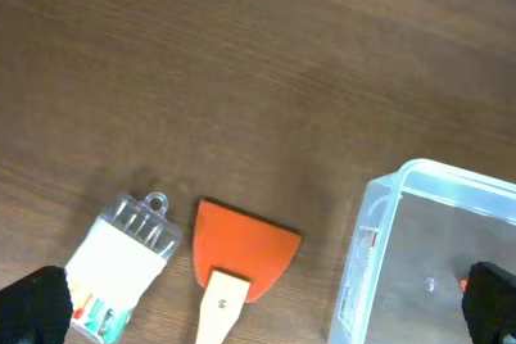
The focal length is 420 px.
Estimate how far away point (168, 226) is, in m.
0.359
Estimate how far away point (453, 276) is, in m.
0.398
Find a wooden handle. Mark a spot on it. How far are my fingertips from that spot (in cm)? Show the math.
Where the fingertips would meet: pixel (266, 287), depth ≈ 9.5 cm
Wooden handle: pixel (225, 294), depth ≈ 35.5 cm
Forward = object depth - fingertip depth = 35.5 - 9.5 = 26.0 cm
Right of the fingertips ≈ -3.8 cm
Down from the fingertips ≈ 9.8 cm
Straight-line distance = √(forward² + right² + down²) = √(26.0² + (-3.8)² + 9.8²) = 28.0 cm
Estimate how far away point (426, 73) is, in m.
0.425
